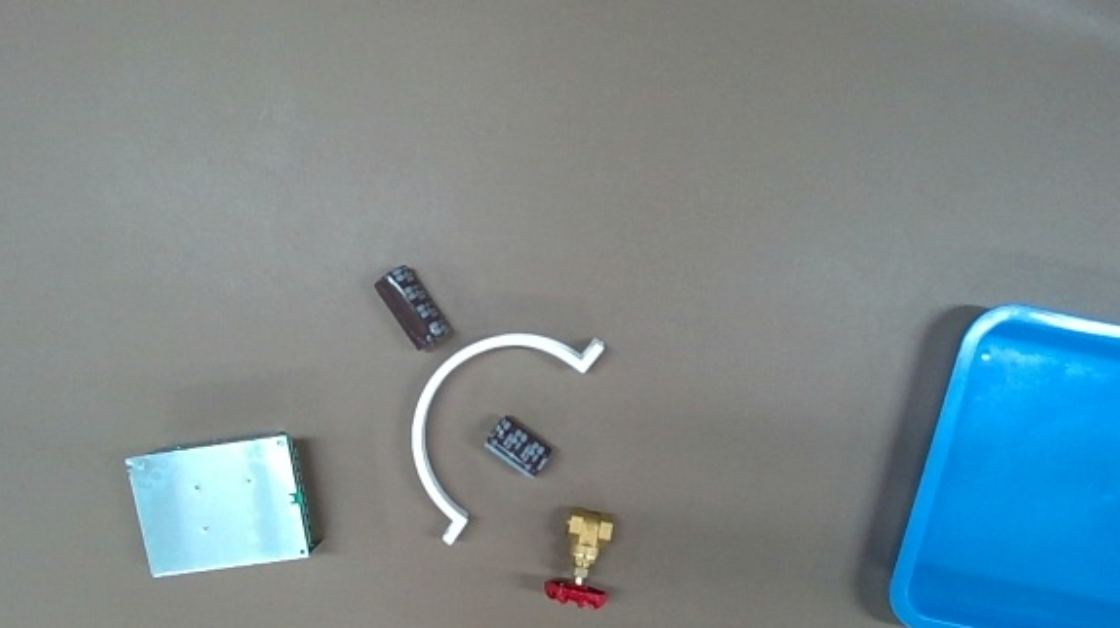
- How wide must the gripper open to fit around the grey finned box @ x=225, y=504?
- My estimate is 13.2 cm.
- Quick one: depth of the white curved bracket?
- The white curved bracket sits about 58.7 cm away.
